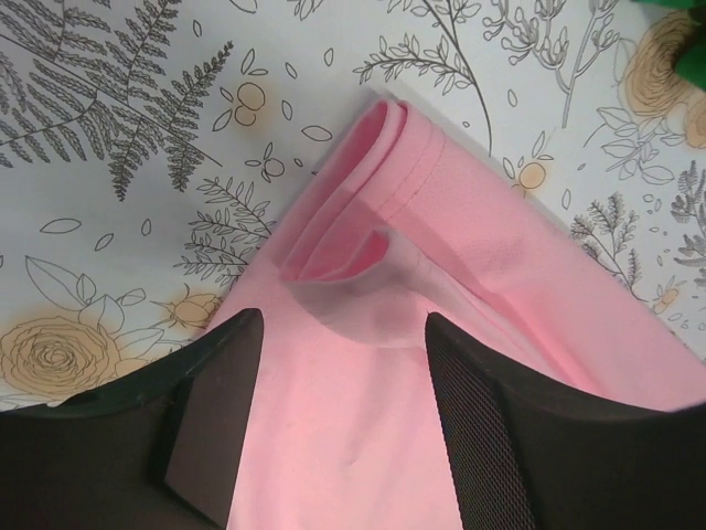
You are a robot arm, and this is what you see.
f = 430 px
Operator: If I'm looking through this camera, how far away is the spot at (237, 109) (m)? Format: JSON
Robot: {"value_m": 0.138}
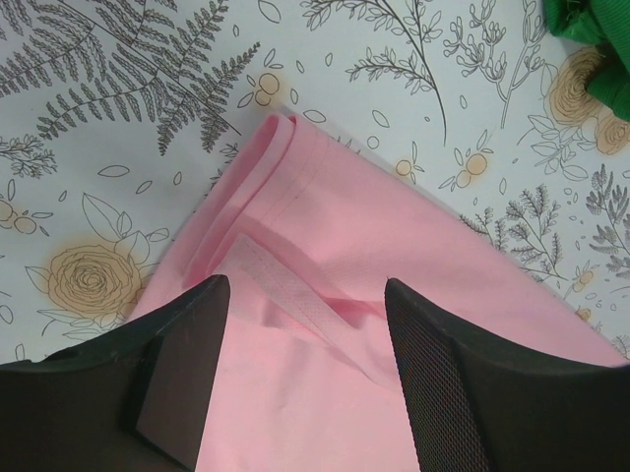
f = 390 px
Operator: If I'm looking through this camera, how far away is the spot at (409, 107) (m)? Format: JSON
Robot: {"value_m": 0.182}
